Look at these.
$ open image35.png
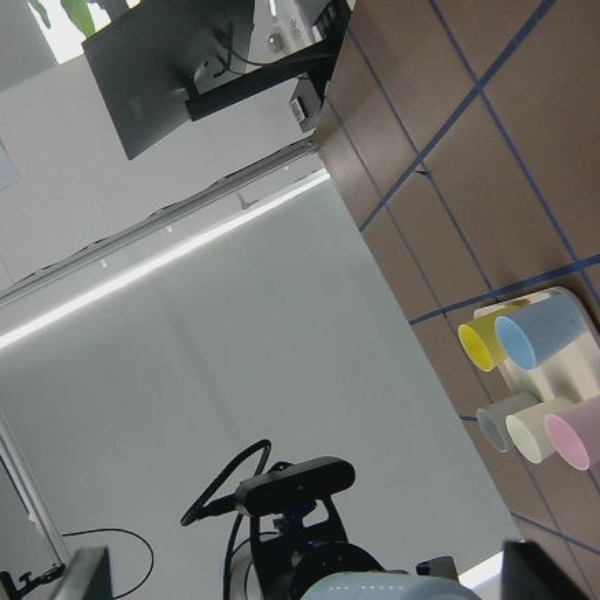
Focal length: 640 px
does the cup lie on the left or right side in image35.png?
right
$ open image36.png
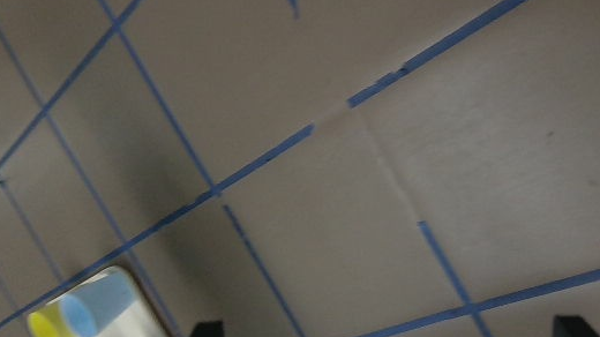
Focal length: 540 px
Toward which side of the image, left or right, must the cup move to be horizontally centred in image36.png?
right
